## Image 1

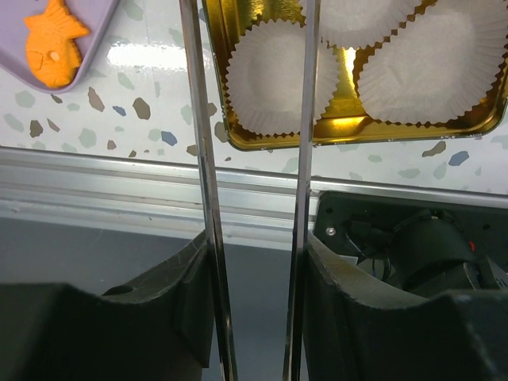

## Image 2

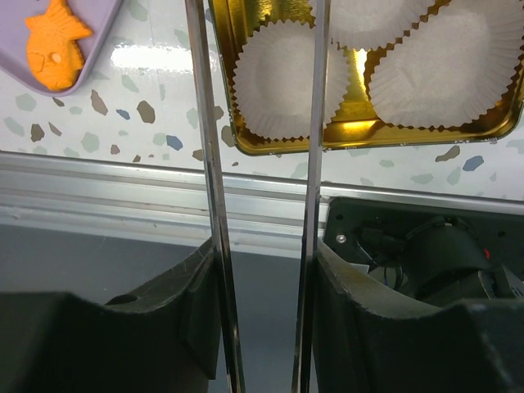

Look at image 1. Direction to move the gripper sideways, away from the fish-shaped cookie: right.
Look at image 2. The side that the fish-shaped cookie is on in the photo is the left.
